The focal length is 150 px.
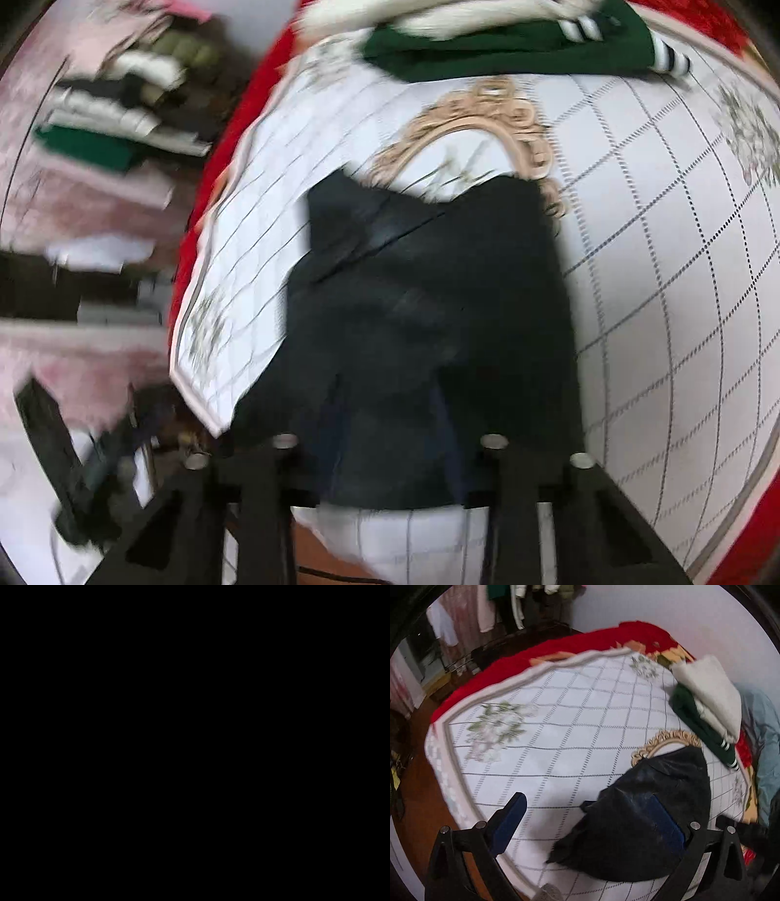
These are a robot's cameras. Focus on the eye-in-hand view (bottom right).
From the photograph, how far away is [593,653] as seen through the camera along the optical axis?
16.88 inches

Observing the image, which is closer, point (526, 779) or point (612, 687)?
point (526, 779)

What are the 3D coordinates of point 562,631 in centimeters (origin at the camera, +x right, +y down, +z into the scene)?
(-26.4, -134.8, 129.3)

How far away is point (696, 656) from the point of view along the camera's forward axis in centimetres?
70.3

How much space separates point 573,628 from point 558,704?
57.43 inches

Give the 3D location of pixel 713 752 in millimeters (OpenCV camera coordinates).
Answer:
(429, 13, 361)

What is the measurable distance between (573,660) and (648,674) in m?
0.275

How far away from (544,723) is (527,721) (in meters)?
0.039

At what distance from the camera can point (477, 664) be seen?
0.919 meters

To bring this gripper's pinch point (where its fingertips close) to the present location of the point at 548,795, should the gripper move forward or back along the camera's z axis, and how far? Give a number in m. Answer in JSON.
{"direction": "forward", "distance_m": 0.117}

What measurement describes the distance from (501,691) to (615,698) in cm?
30.5

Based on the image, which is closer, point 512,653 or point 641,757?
point 641,757

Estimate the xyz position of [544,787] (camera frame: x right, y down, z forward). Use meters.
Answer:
(-0.074, 0.070, 0.252)

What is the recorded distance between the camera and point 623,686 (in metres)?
0.398

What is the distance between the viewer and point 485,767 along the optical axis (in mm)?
240

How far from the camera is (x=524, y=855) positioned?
0.190 meters

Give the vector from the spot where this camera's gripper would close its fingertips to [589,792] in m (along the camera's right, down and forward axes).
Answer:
(0.006, 0.046, 0.133)

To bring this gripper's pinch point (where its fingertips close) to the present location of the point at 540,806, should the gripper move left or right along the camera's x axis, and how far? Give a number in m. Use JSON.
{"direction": "left", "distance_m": 0.079}

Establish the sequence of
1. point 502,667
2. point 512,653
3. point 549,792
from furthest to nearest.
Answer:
point 512,653 > point 502,667 > point 549,792

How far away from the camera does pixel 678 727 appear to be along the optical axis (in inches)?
14.86

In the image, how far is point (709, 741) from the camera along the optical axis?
35.3 cm

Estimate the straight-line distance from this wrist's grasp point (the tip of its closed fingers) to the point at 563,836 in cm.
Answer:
15.3

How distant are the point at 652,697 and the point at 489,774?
475 millimetres

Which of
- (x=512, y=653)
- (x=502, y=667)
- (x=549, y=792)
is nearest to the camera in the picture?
(x=549, y=792)

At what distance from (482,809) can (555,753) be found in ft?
0.602

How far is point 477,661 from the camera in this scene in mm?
936
